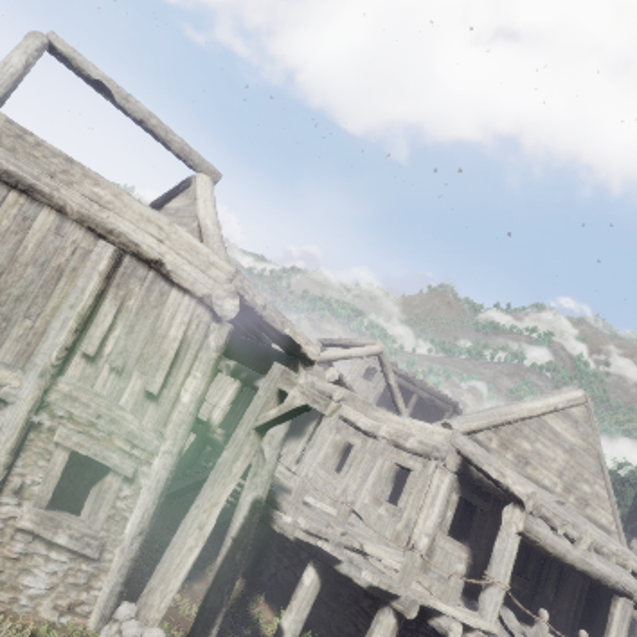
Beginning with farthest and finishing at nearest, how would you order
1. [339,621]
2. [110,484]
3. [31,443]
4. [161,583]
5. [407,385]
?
[407,385]
[339,621]
[110,484]
[31,443]
[161,583]

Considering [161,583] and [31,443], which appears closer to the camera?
[161,583]

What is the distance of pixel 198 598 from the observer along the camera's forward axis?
1328cm

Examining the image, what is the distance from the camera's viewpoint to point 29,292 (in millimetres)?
8104

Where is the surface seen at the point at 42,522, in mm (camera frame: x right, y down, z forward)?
(-3995, 2884, 8527)

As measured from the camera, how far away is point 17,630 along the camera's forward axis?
8.13 m

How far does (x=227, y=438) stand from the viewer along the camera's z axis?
70.2 feet

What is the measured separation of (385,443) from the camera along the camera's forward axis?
15770 millimetres

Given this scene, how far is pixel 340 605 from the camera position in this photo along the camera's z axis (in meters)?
14.1

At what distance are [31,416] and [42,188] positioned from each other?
3.27m

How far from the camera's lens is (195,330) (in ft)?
31.9

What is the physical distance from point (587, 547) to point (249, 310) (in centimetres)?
948

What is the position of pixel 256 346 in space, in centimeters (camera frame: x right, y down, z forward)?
(-134, 53, 1229)

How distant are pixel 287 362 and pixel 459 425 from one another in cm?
550

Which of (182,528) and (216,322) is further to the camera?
(216,322)

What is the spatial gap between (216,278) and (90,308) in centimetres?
218

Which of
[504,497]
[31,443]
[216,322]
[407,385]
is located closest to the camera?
[31,443]

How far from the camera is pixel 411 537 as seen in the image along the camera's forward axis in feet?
44.4

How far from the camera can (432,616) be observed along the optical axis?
35.3 feet

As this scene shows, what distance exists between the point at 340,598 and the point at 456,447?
4.36 metres

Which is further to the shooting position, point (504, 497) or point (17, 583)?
point (504, 497)

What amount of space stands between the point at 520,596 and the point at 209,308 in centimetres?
1154

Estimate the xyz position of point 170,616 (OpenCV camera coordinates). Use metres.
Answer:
(-2.80, 5.46, 11.37)
